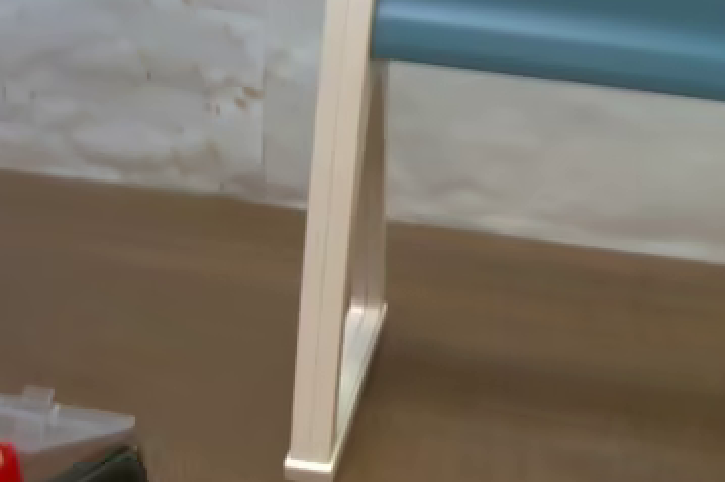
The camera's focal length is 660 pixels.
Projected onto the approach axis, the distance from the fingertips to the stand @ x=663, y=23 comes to 23.7 cm.
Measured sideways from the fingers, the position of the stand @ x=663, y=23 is 8.8 cm right.
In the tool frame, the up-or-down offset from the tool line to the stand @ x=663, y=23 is 2.3 cm up.
